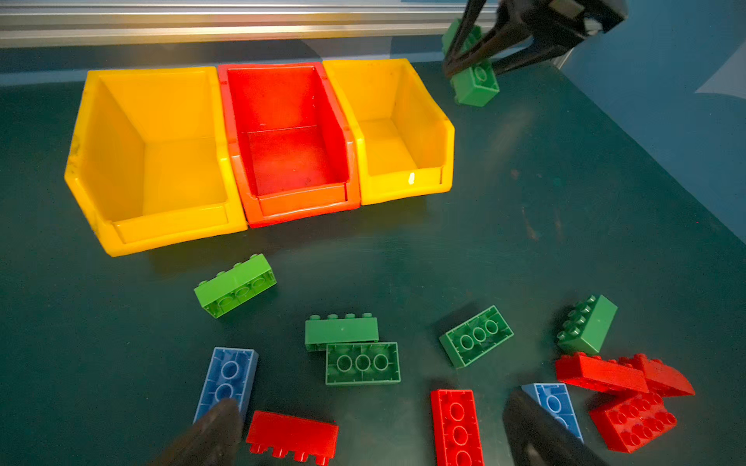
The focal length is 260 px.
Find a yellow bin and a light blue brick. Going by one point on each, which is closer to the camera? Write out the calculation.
Yellow bin: at (149, 173), depth ≈ 30.3 cm
Light blue brick: at (229, 381), depth ≈ 20.8 cm
Comparison: 20.8 < 30.3
Closer: light blue brick
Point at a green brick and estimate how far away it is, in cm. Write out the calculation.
Location: (467, 342)
Edge pixels: (448, 355), (503, 318)
Apparent size = √((503 - 448)² + (355 - 318)²) = 66 px
True size ≈ 6.7 cm
Distance = focal length · true size / apparent size = 260 · 6.7 / 66 = 26.4 cm
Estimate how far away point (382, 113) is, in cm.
39.8
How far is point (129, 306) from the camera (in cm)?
23.7
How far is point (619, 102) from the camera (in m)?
0.511
